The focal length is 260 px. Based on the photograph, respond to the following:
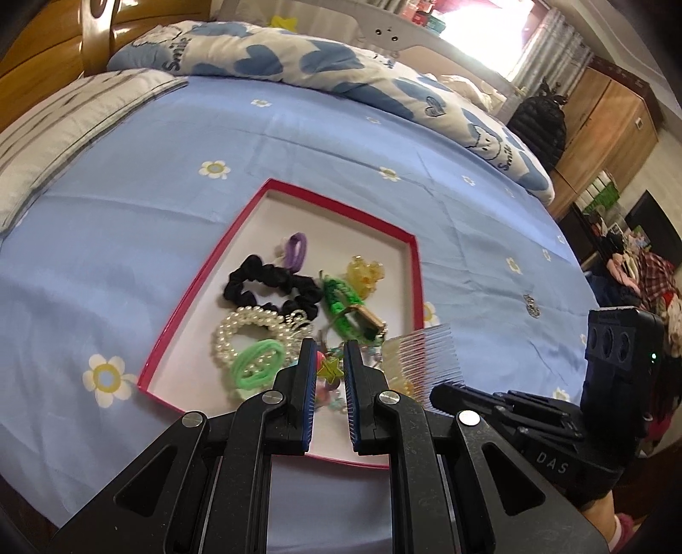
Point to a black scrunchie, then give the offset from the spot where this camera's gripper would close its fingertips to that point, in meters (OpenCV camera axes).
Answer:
(273, 283), offset (-0.051, -0.033, 0.105)

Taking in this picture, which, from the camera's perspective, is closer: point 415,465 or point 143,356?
point 415,465

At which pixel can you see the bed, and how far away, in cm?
(298, 141), 44.0 cm

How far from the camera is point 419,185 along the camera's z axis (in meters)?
0.493

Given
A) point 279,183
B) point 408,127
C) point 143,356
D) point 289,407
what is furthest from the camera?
point 408,127

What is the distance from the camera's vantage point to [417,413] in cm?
7.0

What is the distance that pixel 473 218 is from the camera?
1.648 feet

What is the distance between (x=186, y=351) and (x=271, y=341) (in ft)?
0.241

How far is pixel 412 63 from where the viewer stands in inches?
45.79

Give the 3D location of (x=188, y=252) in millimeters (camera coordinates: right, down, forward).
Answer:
(-143, -29, 239)

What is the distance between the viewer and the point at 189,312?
20.0cm

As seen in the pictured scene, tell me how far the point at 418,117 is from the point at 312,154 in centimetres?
54.7

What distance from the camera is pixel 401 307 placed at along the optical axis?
0.292 meters

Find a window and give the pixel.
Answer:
[486, 21]

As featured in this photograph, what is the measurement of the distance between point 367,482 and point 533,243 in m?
0.765

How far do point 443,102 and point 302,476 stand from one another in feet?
3.547

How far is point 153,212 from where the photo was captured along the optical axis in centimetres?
25.1

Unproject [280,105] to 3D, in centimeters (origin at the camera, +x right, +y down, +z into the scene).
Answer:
(-11.7, -42.1, 52.5)

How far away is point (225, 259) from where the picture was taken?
0.822ft

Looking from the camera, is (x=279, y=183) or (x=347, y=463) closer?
(x=347, y=463)
